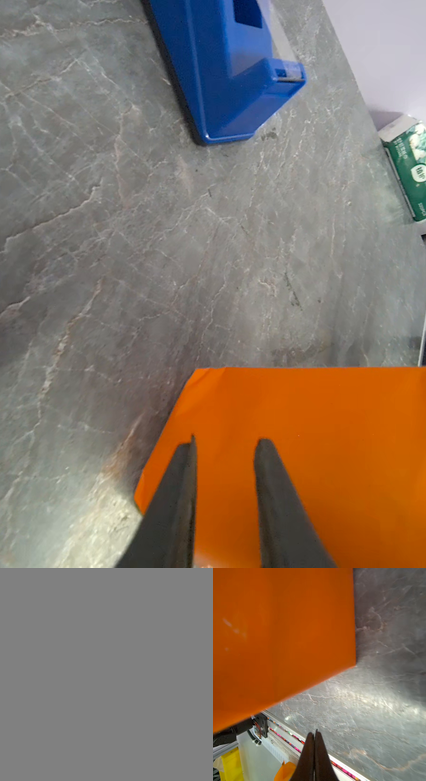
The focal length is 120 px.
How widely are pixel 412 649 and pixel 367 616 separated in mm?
58

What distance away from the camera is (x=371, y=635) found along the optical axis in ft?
0.475

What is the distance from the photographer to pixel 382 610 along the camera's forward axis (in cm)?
13.3

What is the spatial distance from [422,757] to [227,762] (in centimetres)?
88.7

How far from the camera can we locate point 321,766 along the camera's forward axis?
2.48 inches

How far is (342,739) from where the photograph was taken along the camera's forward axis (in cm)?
19.9

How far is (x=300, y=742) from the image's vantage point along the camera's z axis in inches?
11.02

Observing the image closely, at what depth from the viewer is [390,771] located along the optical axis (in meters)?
0.161

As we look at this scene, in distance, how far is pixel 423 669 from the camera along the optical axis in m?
0.122

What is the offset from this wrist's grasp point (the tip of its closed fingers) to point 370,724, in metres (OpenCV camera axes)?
(0.073, 0.016, 0.071)

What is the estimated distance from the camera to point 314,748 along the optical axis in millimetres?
76

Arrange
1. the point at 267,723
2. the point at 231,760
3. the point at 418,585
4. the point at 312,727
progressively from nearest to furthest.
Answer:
the point at 418,585, the point at 312,727, the point at 267,723, the point at 231,760

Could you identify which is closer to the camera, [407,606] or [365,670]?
[407,606]

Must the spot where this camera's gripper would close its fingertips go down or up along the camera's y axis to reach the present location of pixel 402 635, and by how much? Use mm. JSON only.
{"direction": "up", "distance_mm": 85}

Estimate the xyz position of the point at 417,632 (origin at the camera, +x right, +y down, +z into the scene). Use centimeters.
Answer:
(9.5, -3.8, 12.0)

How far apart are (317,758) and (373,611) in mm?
147

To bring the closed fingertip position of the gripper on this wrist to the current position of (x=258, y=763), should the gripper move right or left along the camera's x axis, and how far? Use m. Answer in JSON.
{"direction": "left", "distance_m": 0.248}

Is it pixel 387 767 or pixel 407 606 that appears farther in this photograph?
pixel 387 767

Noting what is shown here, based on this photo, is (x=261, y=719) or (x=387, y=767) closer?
(x=387, y=767)

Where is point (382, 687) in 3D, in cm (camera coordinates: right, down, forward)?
(7.5, 1.5, 14.9)

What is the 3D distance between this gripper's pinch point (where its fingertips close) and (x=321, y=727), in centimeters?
13.8

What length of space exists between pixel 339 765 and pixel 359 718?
0.100m

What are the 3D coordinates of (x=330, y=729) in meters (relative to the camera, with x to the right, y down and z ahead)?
(0.018, 0.090, 0.212)

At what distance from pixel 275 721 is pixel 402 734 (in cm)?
30.3

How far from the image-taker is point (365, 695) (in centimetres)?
16.3

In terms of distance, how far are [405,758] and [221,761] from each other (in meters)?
0.932

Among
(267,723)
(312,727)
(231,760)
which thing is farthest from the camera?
(231,760)
